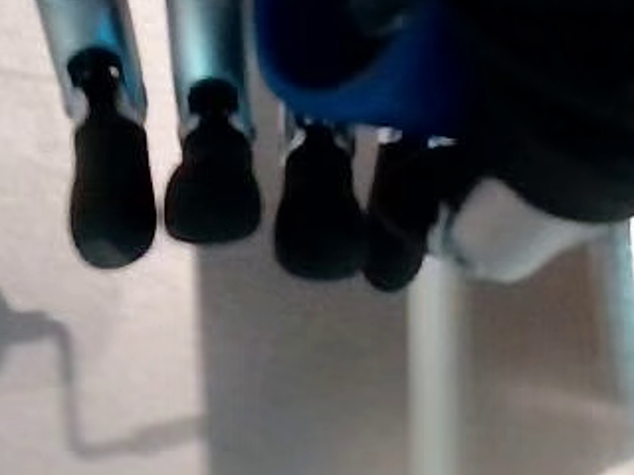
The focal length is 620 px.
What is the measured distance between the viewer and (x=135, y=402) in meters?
0.43

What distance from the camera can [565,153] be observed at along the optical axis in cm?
7.5

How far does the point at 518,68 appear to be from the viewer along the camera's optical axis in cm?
6.8

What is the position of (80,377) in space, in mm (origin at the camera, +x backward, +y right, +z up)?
(-401, -159, -94)

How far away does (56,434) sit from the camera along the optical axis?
1.279ft

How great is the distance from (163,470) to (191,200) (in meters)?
0.38

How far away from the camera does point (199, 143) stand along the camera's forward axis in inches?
4.92

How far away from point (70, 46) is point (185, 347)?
357 mm

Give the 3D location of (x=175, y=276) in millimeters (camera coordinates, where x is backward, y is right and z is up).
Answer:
(-449, -104, -29)

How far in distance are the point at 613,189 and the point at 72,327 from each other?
1.259 feet

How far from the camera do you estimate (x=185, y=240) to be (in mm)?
129

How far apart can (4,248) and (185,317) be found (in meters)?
0.13

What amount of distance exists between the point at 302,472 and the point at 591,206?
1.626 ft

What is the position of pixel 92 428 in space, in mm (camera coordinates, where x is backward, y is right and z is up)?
(-405, -154, -131)

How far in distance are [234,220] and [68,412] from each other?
0.33m

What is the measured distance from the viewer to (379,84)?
8.2 cm

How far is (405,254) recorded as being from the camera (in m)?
0.12

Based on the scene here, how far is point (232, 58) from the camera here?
4.99 inches
